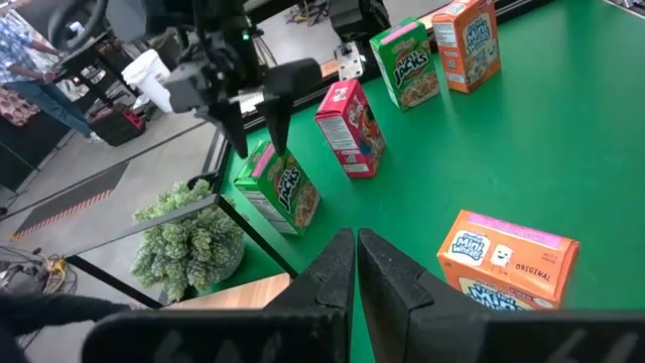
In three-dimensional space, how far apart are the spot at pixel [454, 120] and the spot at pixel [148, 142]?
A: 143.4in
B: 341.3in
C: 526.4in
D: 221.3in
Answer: A: 143.4in
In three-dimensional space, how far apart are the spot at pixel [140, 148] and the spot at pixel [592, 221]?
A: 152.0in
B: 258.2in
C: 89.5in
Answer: A: 152.0in
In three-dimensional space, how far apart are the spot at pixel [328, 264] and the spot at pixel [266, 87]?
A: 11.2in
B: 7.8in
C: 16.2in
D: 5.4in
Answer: A: 11.2in
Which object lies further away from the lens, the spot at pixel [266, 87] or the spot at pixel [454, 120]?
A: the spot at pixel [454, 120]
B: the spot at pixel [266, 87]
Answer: A: the spot at pixel [454, 120]
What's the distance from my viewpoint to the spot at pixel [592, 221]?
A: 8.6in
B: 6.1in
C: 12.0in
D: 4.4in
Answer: C: 12.0in
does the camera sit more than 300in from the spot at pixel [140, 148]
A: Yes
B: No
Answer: B: No
